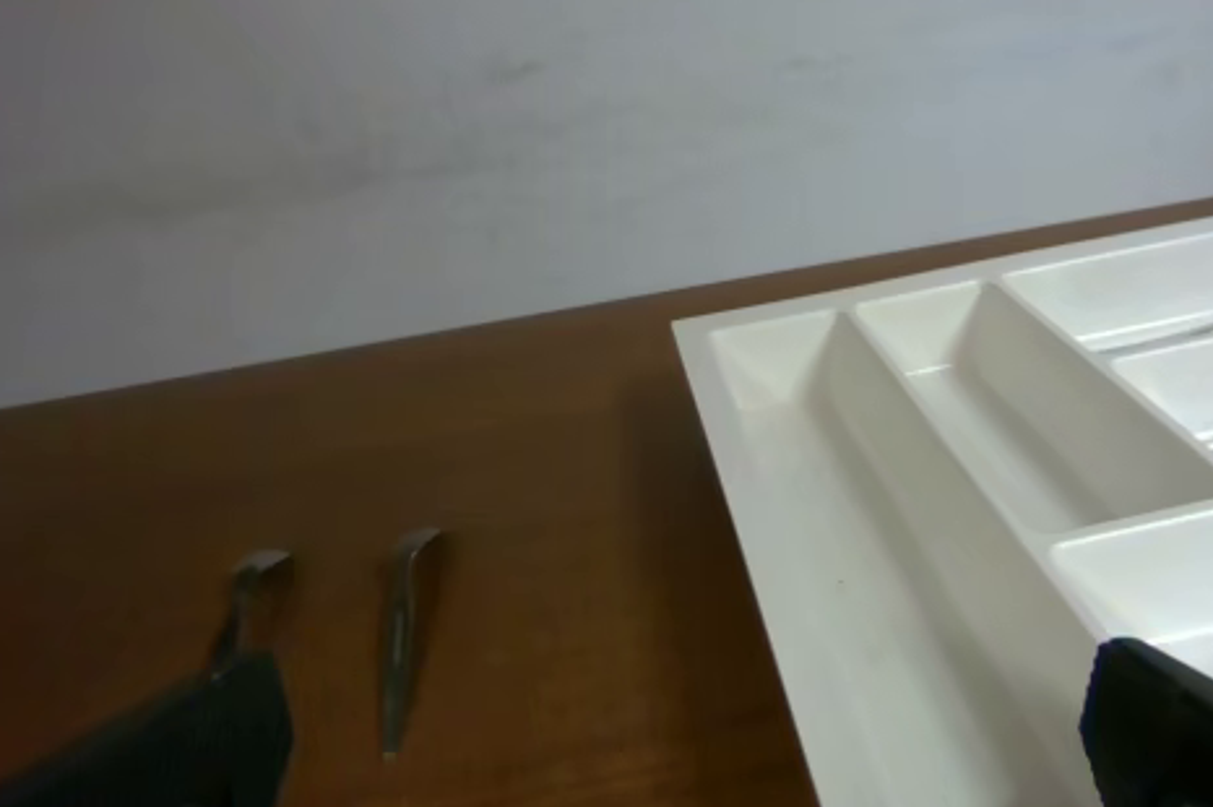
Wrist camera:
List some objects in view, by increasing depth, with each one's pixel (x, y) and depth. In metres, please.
- metal spoon: [399, 631], 0.346 m
- metal spoon: [251, 571], 0.393 m

